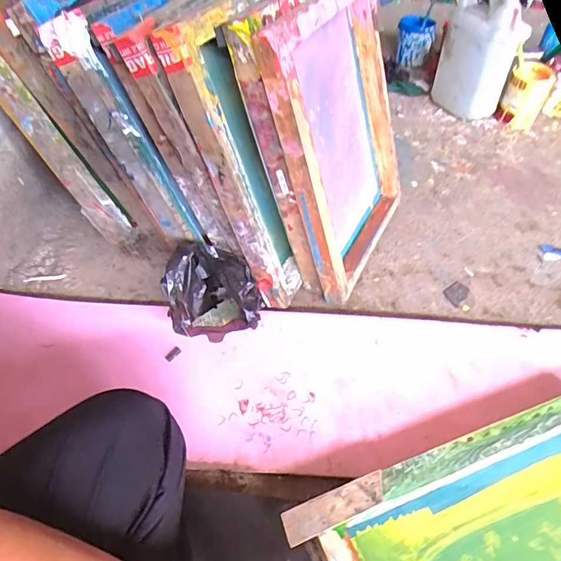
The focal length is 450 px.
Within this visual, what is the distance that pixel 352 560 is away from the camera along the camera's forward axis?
501 millimetres

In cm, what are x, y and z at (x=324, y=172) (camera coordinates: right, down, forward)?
(7.3, -18.1, 75.8)

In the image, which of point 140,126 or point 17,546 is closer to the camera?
point 17,546

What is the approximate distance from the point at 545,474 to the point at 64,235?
892 millimetres

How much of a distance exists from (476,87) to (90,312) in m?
1.06

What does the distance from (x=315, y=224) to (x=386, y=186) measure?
0.32 metres

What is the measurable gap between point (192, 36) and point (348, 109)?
0.34m

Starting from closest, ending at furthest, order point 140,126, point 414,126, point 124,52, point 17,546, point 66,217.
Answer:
point 17,546, point 124,52, point 140,126, point 66,217, point 414,126

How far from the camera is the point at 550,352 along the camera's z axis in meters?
0.72

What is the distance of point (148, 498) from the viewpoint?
0.45 metres

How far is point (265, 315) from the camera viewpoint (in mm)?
766

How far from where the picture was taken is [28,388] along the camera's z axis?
2.184 ft

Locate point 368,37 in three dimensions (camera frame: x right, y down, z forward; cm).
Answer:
(15.2, -41.7, 77.4)

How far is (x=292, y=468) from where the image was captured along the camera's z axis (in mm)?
607

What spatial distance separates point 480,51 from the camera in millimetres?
1100

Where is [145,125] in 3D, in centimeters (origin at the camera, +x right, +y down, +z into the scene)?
(-19.0, -21.8, 63.5)

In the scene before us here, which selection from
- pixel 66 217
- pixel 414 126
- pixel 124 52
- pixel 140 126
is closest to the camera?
pixel 124 52

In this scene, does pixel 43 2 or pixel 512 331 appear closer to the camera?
pixel 43 2

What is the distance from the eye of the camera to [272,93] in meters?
0.58

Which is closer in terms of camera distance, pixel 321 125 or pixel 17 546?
pixel 17 546

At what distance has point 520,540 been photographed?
0.55m

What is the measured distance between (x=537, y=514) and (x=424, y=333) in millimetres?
288

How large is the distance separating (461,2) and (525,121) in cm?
34.5
